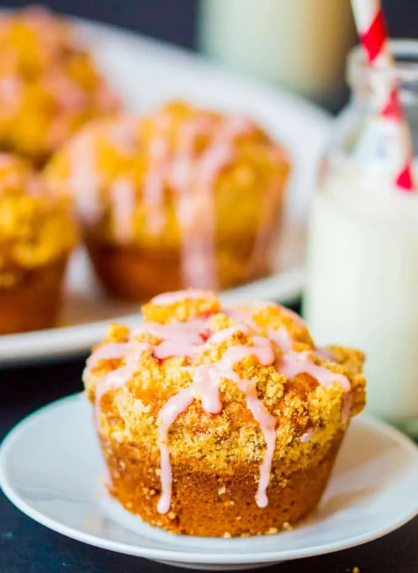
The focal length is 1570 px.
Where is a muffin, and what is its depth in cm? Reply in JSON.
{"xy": [221, 415], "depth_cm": 43.3}
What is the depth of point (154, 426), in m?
0.437
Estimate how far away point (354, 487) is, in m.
0.468
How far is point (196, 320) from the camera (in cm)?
46.3
